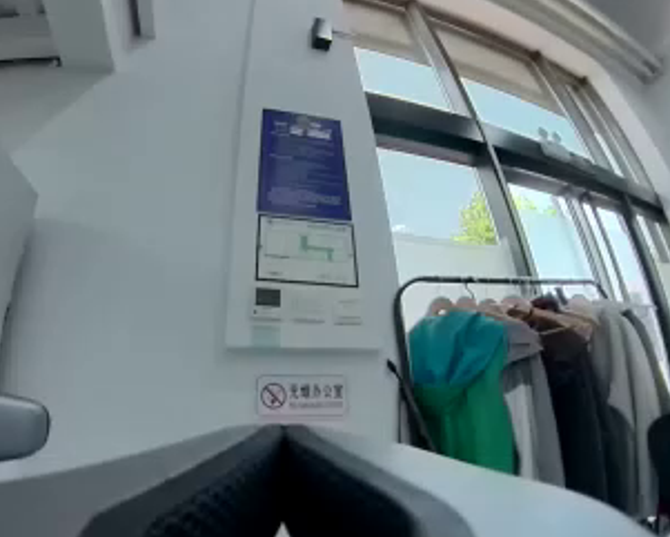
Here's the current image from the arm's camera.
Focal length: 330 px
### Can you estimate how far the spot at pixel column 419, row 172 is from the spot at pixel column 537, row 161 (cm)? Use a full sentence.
The Euclidean distance from the spot at pixel column 537, row 161 to the spot at pixel column 419, row 172 measures 100.8 centimeters.

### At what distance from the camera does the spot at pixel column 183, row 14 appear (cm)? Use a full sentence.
From where the picture was taken, the spot at pixel column 183, row 14 is about 129.7 centimeters away.

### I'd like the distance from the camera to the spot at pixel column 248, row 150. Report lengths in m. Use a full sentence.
The distance from the camera to the spot at pixel column 248, row 150 is 1.046 meters.

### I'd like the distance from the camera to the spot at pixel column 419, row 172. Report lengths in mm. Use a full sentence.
The estimated depth of the spot at pixel column 419, row 172 from the camera is 1937 millimeters.

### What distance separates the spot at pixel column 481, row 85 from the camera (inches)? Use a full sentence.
From where the picture was taken, the spot at pixel column 481, row 85 is about 114.7 inches away.

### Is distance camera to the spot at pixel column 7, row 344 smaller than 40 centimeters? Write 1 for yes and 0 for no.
0

